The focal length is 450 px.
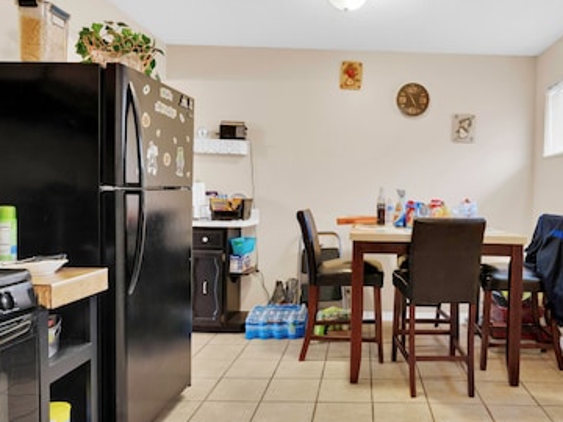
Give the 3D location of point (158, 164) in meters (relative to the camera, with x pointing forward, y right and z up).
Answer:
(2.22, -0.54, 0.22)

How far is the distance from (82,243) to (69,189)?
21 cm

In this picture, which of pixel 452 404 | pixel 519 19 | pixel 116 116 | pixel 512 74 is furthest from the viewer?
pixel 512 74

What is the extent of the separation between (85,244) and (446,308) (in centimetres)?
318

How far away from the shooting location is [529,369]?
280cm

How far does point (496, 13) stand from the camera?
2.89 meters

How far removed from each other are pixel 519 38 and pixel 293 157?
217 cm

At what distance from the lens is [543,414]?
222 cm

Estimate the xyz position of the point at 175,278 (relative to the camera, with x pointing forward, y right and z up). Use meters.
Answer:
(2.47, -0.51, -0.35)

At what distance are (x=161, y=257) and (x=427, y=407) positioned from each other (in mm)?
1618

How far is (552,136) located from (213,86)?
9.88 ft

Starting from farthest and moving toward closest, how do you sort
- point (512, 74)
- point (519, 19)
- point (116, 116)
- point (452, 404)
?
point (512, 74) > point (519, 19) > point (452, 404) > point (116, 116)

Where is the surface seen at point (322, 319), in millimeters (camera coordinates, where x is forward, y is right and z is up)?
(3538, 348, -851)

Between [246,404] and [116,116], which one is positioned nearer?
[116,116]

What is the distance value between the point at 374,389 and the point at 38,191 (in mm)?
2004

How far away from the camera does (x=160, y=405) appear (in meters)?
2.36

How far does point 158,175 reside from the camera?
2.22 metres

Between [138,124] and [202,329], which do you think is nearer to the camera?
[138,124]

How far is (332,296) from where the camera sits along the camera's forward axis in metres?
4.06

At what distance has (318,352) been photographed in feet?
10.9

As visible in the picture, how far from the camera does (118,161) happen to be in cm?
192

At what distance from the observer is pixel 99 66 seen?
1898 millimetres

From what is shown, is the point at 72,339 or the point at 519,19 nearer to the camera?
the point at 72,339
